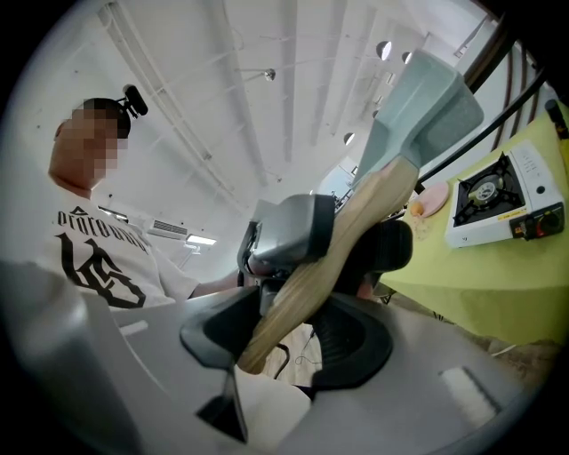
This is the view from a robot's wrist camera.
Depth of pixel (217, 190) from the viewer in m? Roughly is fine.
3.1 m from the camera.

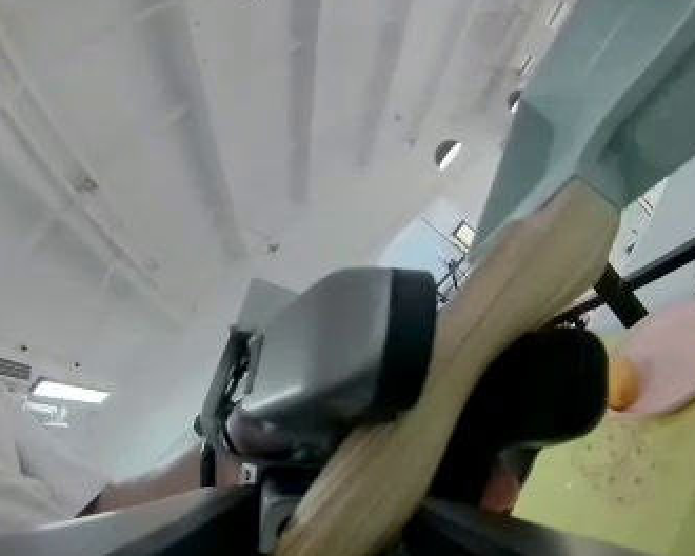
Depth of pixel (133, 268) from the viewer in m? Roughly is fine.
2.9 m from the camera.

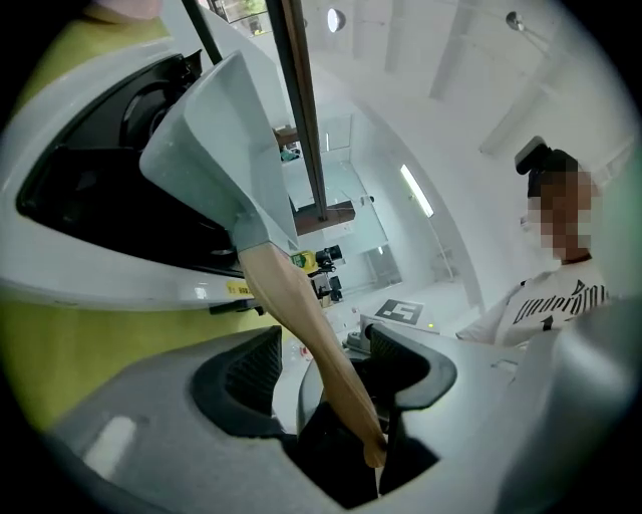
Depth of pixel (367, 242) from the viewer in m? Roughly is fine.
3.4 m from the camera.

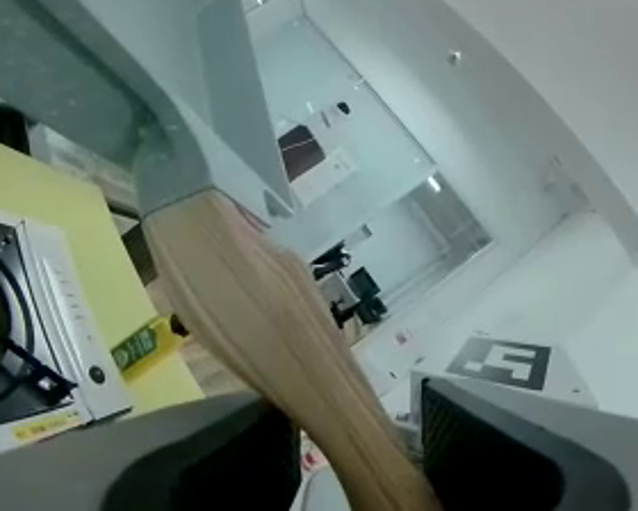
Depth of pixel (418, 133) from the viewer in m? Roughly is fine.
3.3 m from the camera.

